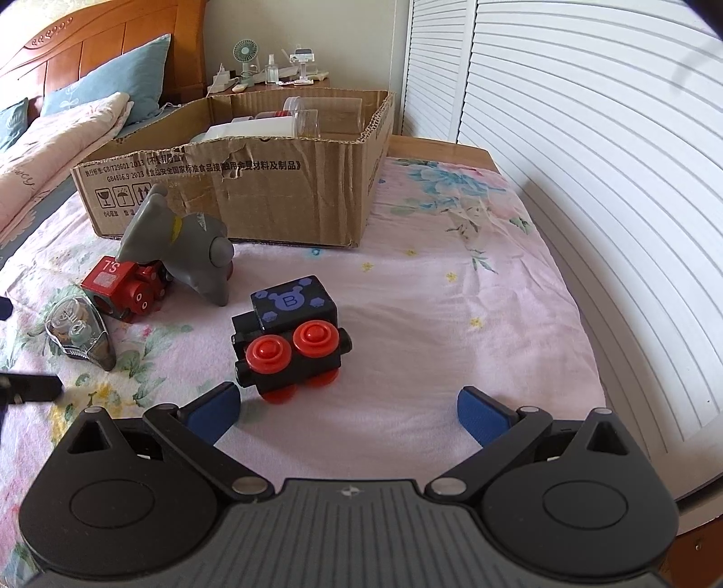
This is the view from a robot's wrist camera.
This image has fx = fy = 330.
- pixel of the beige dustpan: Can't see any beige dustpan
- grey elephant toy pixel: <185, 244>
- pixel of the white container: <253, 129>
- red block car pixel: <124, 285>
